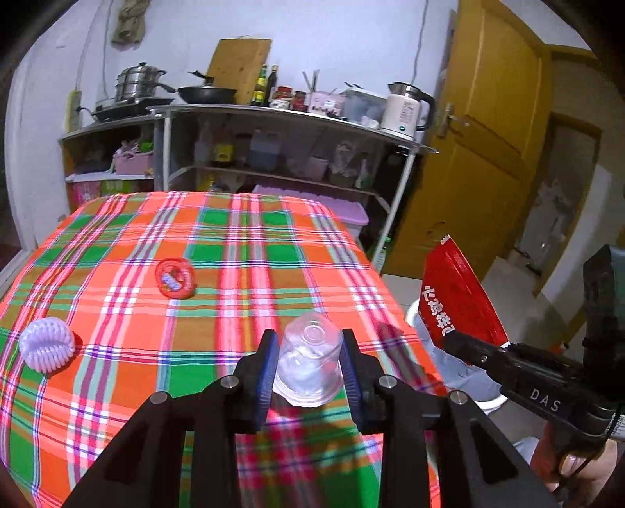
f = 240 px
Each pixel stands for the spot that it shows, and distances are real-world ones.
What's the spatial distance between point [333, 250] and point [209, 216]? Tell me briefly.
About 22.2 cm, straight-line.
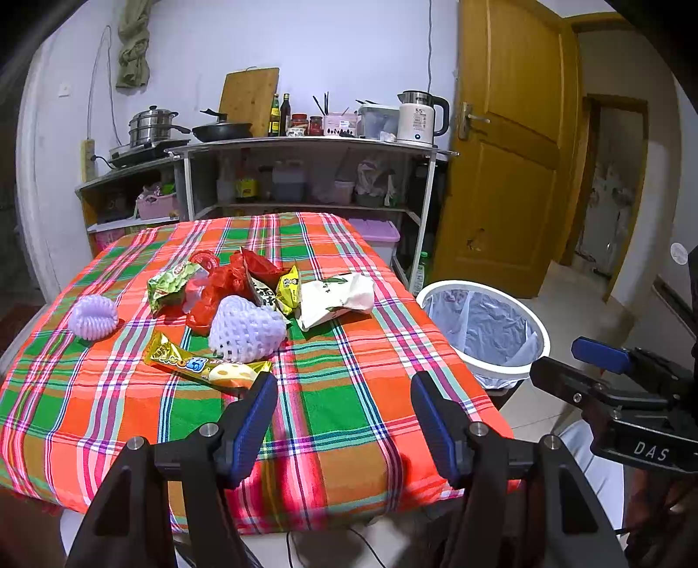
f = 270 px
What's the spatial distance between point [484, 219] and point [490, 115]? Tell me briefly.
About 53.1 cm, straight-line.
